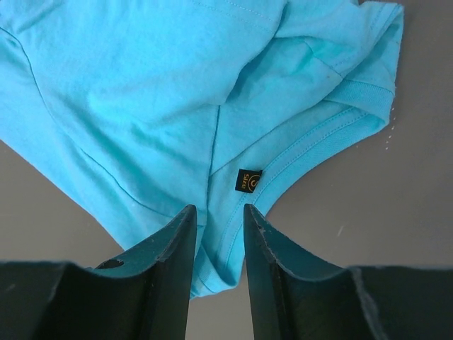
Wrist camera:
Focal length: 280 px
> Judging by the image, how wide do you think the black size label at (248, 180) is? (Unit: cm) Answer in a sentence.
The black size label at (248, 180) is roughly 1.5 centimeters across.
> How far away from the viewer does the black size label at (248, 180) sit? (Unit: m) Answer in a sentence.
The camera is separated from the black size label at (248, 180) by 0.200 meters.
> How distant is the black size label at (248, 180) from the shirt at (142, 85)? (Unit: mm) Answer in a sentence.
The black size label at (248, 180) lies at a distance from the shirt at (142, 85) of about 102 millimeters.
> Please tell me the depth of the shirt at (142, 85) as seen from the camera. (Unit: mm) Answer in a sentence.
The distance from the camera to the shirt at (142, 85) is 197 millimeters.
